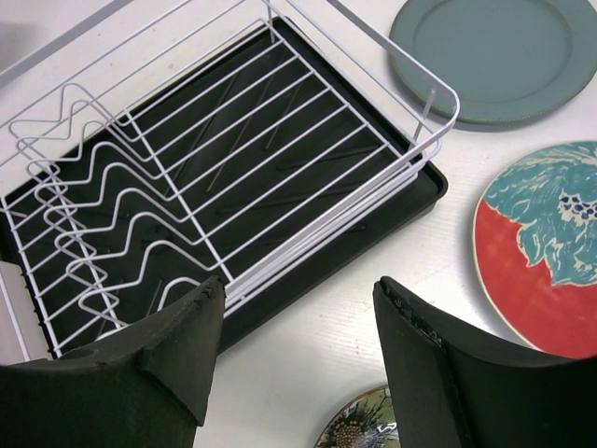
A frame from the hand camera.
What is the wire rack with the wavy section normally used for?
It is normally used for holding washed dishes while they drain and dry.
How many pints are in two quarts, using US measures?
There are four pints in two quarts.
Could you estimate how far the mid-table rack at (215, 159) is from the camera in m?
0.379 m
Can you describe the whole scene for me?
An empty wire dish rack sits over a dark tray on a white surface. Several round plates lie around it on the right and at the bottom, some of them only partly in view. Two black gripper fingers reach in from the bottom edge.
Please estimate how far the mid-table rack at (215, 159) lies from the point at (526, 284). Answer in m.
0.319 m
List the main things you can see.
A dish rack, a black tray, three plates and two gripper fingers.
